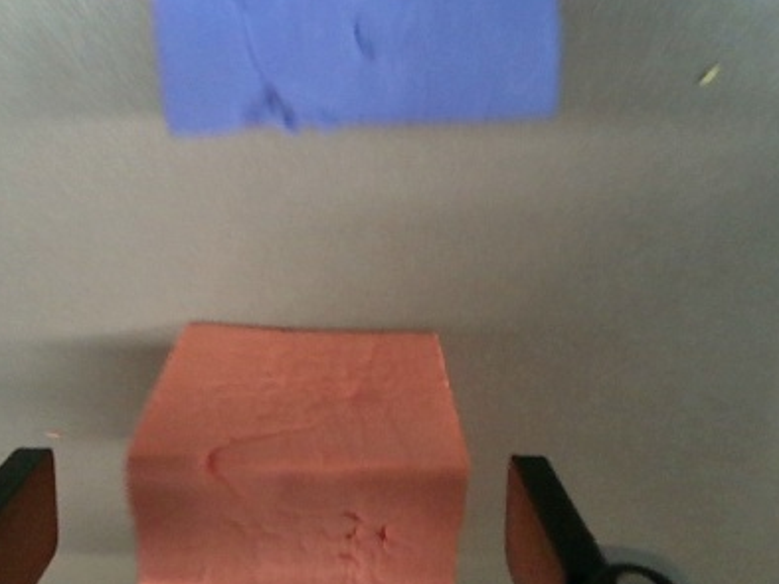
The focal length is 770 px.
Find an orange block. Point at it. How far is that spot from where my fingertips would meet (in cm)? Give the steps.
Where the fingertips would meet: pixel (282, 498), depth ≈ 16.4 cm
Orange block: pixel (299, 466), depth ≈ 13.7 cm
Ahead = object depth − fingertip depth = 13.7 − 16.4 = -2.7 cm
Right of the fingertips ≈ 0.5 cm
Down from the fingertips ≈ -1.6 cm
Total distance = √(ahead² + right² + down²) = √((-2.7)² + 0.5² + (-1.6)²) = 3.2 cm
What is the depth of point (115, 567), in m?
0.207
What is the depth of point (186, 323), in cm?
18.9
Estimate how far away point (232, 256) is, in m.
0.185
